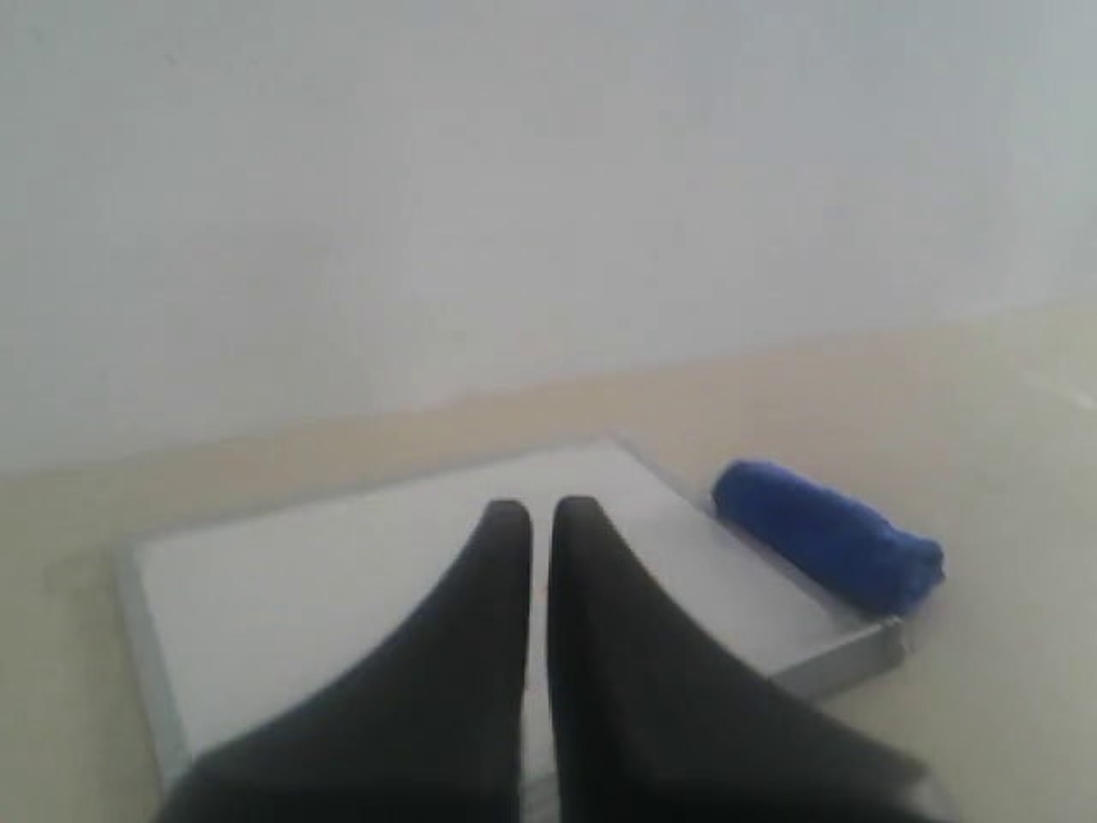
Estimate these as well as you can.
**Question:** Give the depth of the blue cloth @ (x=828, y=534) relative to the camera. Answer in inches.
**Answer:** 22.6

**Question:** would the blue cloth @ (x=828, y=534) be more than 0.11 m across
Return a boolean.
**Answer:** false

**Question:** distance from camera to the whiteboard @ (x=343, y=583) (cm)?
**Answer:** 54.3

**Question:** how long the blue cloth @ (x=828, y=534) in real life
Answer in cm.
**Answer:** 16.6

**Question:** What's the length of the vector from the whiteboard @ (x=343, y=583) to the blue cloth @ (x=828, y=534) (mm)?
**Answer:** 324

